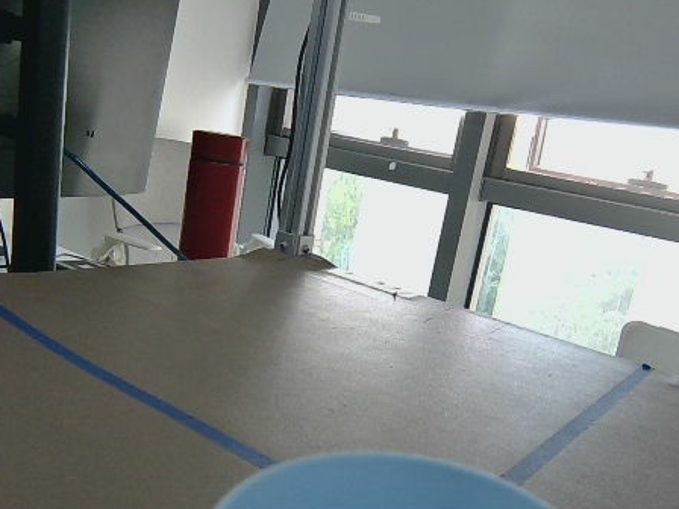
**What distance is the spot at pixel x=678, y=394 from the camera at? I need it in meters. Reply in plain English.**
Measured from the camera, the spot at pixel x=678, y=394 is 0.546m away.

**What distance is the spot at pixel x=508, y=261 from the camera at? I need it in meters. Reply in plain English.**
Measured from the camera, the spot at pixel x=508, y=261 is 2.209m away.

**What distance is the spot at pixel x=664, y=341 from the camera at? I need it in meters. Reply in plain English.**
Measured from the camera, the spot at pixel x=664, y=341 is 1.138m away.

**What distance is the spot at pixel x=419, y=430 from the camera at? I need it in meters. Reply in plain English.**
Measured from the camera, the spot at pixel x=419, y=430 is 0.390m away.

